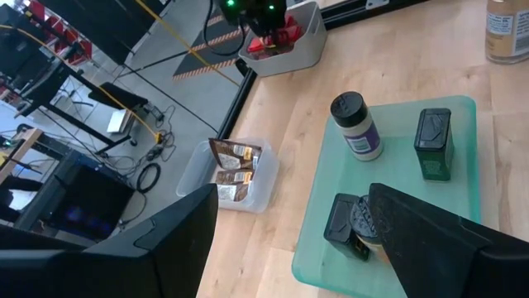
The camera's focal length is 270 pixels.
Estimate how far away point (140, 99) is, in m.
3.209
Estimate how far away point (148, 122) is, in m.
3.083
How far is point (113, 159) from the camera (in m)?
3.035
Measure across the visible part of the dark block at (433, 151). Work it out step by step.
Real size ≈ 9.3 cm
Endpoints: (433, 108), (433, 180)
Apparent size = 180 - 108 = 72 px
